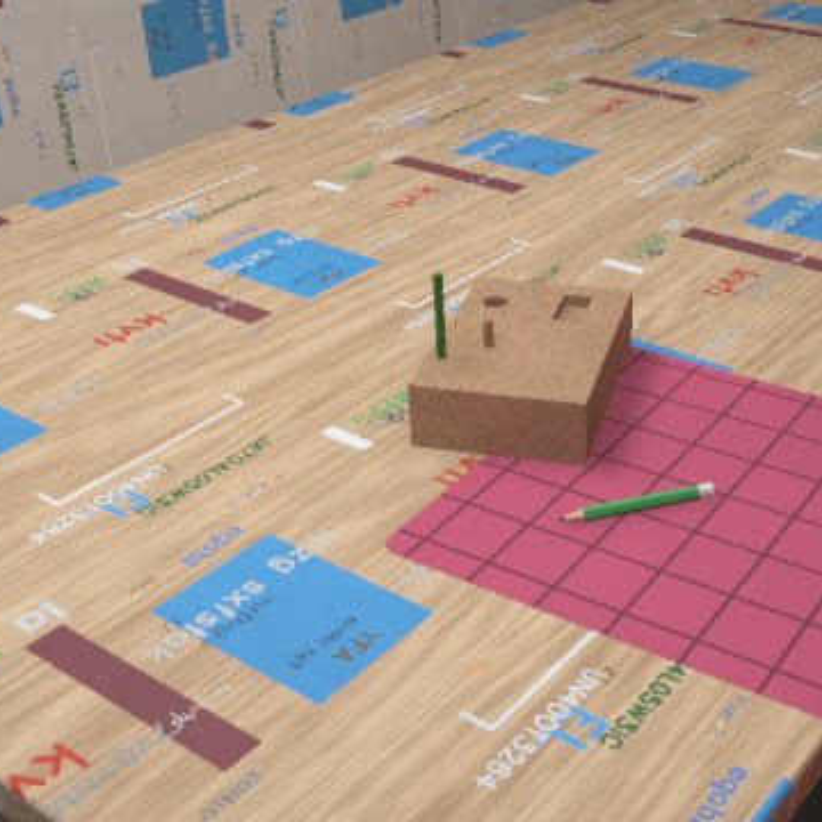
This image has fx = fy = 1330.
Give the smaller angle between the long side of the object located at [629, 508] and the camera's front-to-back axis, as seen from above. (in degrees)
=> roughly 79 deg
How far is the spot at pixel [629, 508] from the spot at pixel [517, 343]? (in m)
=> roughly 0.172 meters
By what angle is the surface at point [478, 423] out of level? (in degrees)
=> roughly 90 deg
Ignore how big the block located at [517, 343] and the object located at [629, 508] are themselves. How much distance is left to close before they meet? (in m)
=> roughly 0.056 meters
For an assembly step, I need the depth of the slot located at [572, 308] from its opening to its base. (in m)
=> roughly 0.010 meters
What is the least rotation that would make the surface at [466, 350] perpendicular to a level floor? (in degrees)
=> roughly 90 deg
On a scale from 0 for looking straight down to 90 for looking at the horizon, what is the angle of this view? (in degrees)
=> roughly 60 deg
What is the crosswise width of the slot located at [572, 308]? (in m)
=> roughly 0.022 meters
